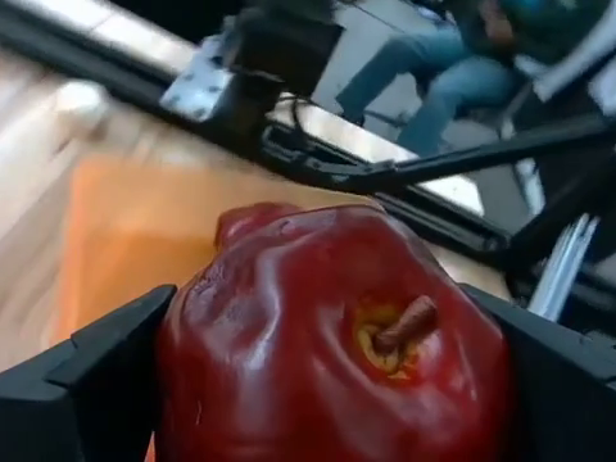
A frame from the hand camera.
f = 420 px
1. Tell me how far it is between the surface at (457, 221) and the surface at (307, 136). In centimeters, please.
21.9 centimeters
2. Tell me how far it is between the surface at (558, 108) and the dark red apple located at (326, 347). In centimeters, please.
345.3 centimeters
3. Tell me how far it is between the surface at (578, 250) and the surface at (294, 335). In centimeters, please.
49.2 centimeters
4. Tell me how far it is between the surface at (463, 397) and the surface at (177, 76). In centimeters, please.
48.6 centimeters
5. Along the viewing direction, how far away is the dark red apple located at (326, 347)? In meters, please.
0.065 meters
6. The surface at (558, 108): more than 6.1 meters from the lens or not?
no
